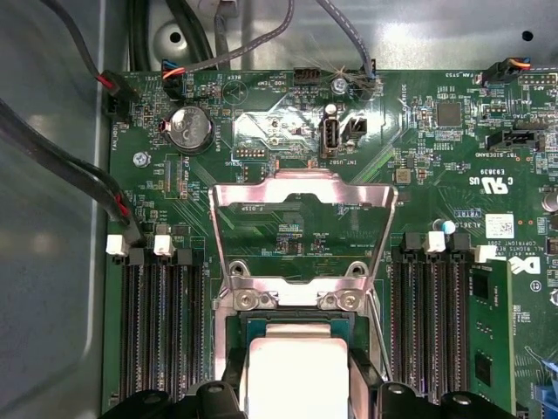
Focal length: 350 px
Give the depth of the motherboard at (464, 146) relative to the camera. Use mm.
162 mm
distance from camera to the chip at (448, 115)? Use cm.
16.3 cm
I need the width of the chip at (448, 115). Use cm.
1.1 cm
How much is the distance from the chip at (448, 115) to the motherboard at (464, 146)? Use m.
0.016 m
